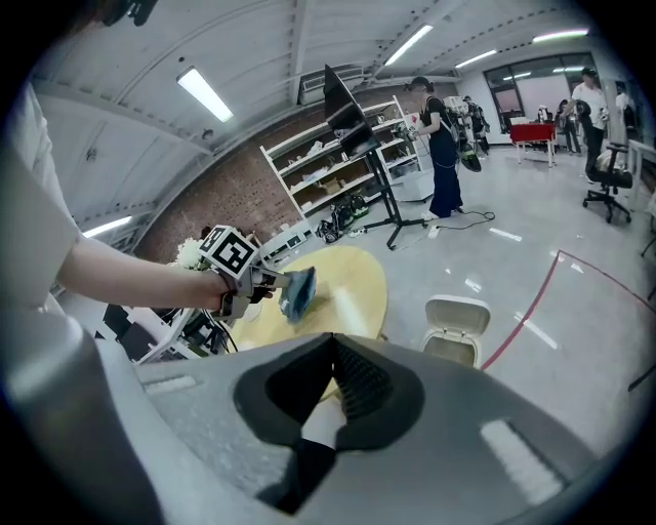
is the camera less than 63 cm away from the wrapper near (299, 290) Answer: Yes.
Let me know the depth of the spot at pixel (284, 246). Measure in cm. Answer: 360
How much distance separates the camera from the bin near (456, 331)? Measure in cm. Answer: 42
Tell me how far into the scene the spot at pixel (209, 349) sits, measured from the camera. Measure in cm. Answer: 170
